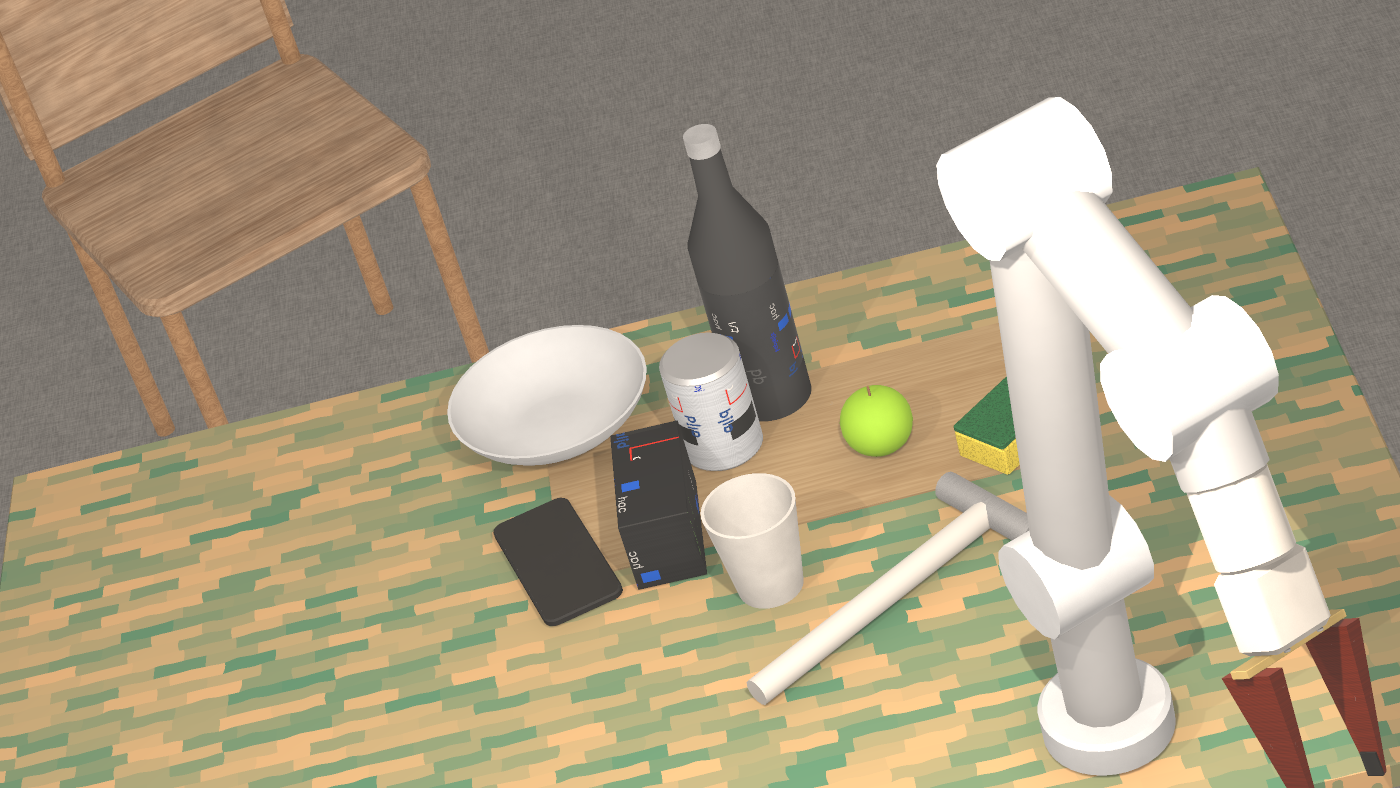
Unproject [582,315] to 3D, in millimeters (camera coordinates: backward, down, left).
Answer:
(-4422, -116, 174)

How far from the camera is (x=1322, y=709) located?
7.680 feet

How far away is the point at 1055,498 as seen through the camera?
7.130 feet

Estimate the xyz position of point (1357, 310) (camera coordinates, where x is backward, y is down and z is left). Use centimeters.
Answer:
(-402.5, -11.3, -88.6)

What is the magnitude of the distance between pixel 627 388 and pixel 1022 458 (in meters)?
0.73

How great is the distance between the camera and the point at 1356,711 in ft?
6.68

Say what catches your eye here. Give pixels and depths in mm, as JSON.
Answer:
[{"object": "cup", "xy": [757, 537], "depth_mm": 2511}, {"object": "phone", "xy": [557, 561], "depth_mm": 2673}]

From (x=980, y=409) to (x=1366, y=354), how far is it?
1.44m

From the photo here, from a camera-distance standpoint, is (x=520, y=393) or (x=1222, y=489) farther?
(x=520, y=393)

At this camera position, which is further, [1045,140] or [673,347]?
[673,347]

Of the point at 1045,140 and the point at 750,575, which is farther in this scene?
the point at 750,575

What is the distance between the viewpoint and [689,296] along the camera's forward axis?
4398mm

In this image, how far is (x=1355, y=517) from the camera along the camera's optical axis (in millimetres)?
2498

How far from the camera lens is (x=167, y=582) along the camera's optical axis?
2794 millimetres

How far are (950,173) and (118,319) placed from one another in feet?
8.23

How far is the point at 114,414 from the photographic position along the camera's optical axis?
4.50 meters

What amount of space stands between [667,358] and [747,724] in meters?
0.39

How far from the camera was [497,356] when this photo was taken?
9.454 ft
